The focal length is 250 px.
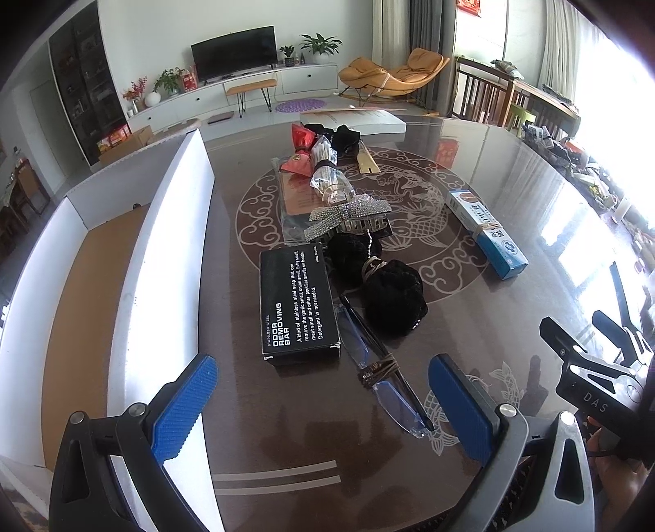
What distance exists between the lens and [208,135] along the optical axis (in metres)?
1.860

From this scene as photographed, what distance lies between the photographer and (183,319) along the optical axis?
19.9 cm

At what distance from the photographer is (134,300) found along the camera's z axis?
0.128 m

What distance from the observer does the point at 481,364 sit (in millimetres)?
192

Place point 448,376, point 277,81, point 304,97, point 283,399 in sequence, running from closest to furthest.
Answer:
point 448,376 < point 283,399 < point 277,81 < point 304,97

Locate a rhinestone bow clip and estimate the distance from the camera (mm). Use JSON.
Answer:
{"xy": [348, 217], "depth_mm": 236}

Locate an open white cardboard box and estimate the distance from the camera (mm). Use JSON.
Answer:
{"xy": [123, 262], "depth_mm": 286}

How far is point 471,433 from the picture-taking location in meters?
0.063

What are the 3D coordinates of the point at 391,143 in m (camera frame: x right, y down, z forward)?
(0.139, -0.278, 0.429)

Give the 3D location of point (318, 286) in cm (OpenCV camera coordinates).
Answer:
(-0.2, 0.2, 20.7)

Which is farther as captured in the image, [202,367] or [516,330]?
[516,330]

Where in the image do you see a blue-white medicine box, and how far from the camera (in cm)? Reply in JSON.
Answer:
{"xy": [485, 233], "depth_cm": 25.2}

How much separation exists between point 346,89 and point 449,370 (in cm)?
268.1

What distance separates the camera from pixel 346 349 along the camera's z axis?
212 millimetres

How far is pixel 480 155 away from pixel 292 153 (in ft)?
1.330

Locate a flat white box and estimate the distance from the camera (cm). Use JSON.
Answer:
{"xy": [352, 121], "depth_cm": 44.7}

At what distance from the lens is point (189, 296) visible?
224 mm

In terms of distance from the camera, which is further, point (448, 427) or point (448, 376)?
point (448, 427)

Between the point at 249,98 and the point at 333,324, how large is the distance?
2.822m

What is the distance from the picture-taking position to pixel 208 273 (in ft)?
0.874

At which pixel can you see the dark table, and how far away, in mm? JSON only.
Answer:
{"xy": [470, 172], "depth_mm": 375}

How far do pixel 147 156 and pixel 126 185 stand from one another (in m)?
0.072

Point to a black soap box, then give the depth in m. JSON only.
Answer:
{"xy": [297, 301], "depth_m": 0.201}
